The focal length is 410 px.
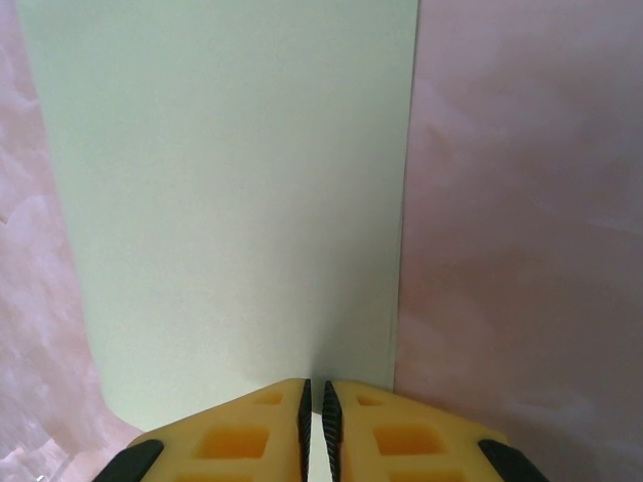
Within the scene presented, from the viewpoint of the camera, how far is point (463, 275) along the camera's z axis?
0.069m

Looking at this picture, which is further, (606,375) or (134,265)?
(134,265)

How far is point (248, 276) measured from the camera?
0.303 feet

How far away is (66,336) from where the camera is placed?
0.484 feet

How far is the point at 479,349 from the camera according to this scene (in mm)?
71

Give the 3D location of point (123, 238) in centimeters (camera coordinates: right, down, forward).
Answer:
(-5.5, -0.1, 11.1)

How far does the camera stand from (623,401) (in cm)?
6.2

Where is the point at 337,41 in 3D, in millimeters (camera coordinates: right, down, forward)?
(3, -33, 68)

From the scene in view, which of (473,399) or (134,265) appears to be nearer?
(473,399)

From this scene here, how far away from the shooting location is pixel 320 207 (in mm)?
79

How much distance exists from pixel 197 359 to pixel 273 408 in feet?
0.144

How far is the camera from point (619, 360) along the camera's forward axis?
6.1cm

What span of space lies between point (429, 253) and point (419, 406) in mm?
29

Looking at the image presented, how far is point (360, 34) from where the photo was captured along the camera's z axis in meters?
0.066

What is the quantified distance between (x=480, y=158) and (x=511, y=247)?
0.049ft

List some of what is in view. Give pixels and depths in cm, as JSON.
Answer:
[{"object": "green paper", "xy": [228, 200], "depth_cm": 9.0}]

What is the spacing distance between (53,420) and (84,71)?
157 millimetres

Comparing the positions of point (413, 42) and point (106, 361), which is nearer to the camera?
point (413, 42)
